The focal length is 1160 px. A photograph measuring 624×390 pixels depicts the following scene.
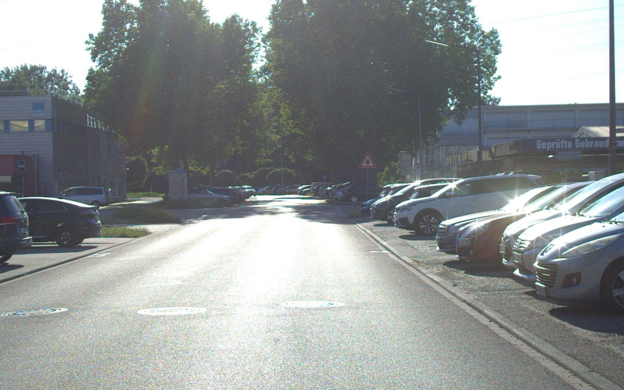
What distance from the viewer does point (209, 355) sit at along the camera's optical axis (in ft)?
35.3

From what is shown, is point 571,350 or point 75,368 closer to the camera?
point 75,368

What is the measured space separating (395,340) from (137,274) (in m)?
11.0

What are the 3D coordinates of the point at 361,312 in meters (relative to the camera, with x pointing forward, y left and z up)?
(14.69, -0.63, -1.47)

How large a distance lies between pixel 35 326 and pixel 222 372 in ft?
15.4

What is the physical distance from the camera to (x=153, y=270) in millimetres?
22890

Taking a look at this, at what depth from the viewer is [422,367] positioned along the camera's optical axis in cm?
998

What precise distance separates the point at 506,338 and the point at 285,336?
2305 millimetres

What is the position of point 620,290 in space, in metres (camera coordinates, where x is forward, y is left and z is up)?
(12.76, -3.38, -1.04)

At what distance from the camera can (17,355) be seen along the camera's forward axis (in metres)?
11.1

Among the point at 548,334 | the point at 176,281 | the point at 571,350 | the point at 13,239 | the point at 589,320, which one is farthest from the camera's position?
the point at 13,239

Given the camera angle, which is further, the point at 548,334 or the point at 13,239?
the point at 13,239

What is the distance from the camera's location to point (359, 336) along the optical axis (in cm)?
1209

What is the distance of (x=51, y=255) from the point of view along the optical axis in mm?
29393

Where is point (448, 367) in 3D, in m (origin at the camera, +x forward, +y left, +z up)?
(9.92, -1.16, -1.46)

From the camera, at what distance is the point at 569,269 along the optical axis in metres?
13.0

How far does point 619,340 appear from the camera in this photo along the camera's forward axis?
36.9ft

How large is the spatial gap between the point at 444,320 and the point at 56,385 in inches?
232

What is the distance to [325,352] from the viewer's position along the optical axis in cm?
1096

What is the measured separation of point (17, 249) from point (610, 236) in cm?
1518

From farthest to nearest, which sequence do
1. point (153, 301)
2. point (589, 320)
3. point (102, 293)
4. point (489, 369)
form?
point (102, 293) > point (153, 301) > point (589, 320) > point (489, 369)

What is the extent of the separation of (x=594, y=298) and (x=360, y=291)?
218 inches

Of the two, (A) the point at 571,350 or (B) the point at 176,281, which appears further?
(B) the point at 176,281
